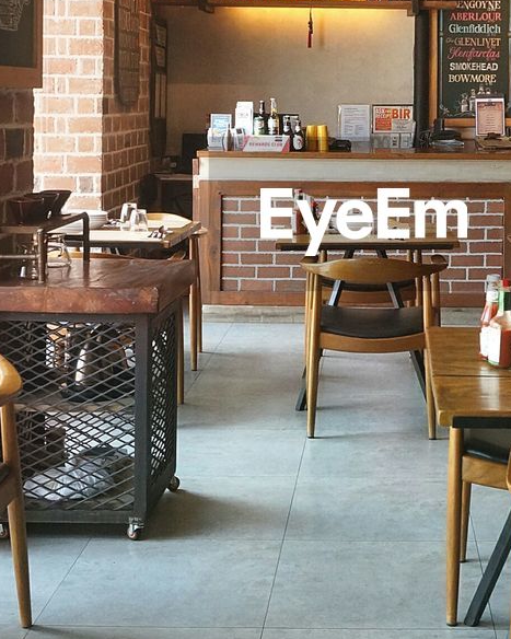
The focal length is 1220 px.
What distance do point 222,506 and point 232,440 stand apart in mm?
802

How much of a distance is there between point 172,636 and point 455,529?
0.75m

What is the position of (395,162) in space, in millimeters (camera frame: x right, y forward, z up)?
(861, 7415, 966)

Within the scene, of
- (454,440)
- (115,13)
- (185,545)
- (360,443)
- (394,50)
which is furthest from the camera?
(394,50)

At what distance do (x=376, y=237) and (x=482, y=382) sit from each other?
281 centimetres

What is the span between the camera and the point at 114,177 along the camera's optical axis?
7.37m

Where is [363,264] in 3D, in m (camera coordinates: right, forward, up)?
(0.42, 4.70, 0.21)

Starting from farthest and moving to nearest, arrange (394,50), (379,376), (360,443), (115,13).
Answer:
1. (394,50)
2. (115,13)
3. (379,376)
4. (360,443)

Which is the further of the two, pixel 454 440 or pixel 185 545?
pixel 185 545

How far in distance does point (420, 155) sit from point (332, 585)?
14.4 ft

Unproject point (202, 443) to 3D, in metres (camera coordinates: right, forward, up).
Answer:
(-0.20, 4.86, -0.48)

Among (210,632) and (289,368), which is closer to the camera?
(210,632)

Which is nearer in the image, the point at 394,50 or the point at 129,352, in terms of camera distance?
the point at 129,352

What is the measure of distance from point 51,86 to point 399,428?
3.16 metres

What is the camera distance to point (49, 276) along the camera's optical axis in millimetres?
4055

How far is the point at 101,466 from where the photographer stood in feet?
13.5

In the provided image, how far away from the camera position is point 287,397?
18.3 feet

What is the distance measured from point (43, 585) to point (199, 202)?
4.30m

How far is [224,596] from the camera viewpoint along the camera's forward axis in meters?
3.35

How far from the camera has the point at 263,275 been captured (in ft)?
24.8

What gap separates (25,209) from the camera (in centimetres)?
414

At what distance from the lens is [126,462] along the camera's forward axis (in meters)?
4.17

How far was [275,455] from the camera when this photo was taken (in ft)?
15.4
